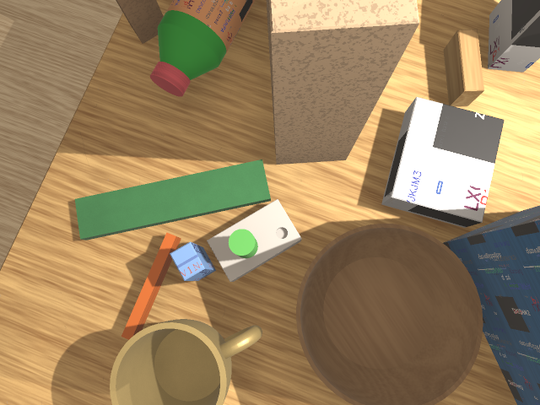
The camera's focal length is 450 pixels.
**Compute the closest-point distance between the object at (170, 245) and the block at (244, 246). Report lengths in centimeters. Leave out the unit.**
2.6

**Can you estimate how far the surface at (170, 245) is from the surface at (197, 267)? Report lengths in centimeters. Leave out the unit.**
5.0

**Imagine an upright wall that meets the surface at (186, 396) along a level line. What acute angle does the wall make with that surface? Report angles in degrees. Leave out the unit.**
89

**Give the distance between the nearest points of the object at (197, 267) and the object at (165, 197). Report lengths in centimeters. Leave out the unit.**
2.7

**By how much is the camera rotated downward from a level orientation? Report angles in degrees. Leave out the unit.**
80

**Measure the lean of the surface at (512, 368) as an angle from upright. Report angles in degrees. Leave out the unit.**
0

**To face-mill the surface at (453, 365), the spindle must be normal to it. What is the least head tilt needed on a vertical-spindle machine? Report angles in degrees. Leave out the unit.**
67

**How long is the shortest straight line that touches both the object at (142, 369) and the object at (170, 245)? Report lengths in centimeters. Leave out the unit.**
1.2

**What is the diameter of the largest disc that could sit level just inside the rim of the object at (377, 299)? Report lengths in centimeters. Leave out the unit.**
12.5

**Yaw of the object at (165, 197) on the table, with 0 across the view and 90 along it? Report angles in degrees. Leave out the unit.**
12

